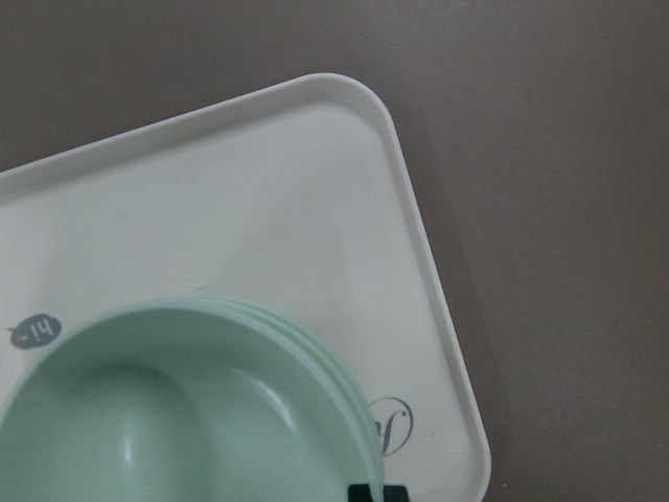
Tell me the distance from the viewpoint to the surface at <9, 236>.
Approx. 25.0 cm.
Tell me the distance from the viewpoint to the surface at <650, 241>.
Approx. 22.6 cm.
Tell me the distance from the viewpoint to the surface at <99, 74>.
Approx. 25.0 cm.
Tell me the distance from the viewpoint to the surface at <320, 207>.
Approx. 23.8 cm.
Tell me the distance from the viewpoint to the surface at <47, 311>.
Approx. 24.8 cm.
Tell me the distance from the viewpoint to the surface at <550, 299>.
Approx. 22.9 cm.
